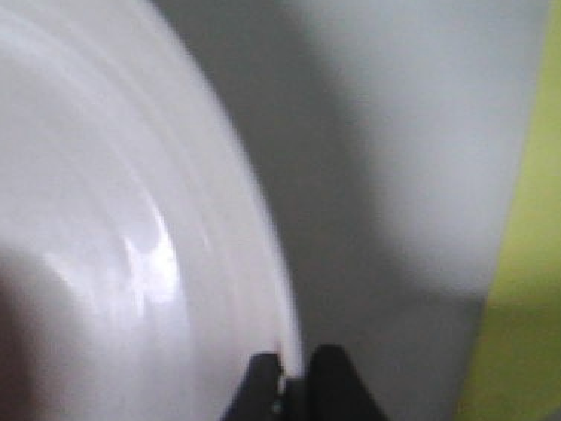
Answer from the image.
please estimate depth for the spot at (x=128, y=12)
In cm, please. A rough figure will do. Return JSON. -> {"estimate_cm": 14}
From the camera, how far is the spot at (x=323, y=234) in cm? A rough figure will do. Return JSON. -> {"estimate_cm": 15}
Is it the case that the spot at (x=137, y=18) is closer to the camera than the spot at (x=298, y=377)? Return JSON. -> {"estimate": false}
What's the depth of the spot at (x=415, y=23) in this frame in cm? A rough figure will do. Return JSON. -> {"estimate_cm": 15}
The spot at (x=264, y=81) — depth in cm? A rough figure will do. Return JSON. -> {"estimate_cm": 16}
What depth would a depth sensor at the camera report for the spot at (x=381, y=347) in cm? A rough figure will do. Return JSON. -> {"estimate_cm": 14}
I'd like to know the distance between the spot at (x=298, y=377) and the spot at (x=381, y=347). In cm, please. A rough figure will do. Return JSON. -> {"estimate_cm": 4}
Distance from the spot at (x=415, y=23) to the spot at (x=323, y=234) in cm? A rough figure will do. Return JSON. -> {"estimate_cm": 5}
